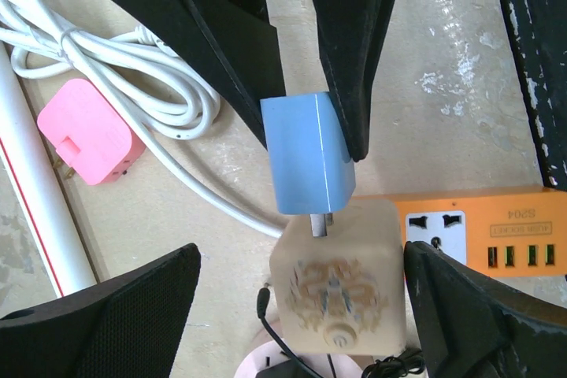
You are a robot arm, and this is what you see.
**If the pink adapter were pushed sideways toward the image's middle, would it go left or right?**
Right.

**If the orange power strip were turned to face the pink adapter, would it be facing to the right or left in the photo?**
Left.

**Someone sees this photo reflected in a mirror. Which half, left or right, should they look at to find the orange power strip?**
Left.

**If you index the photo as a matrix with rows counted from the top, does the pink adapter sit in a later row than the orange power strip?**
No.

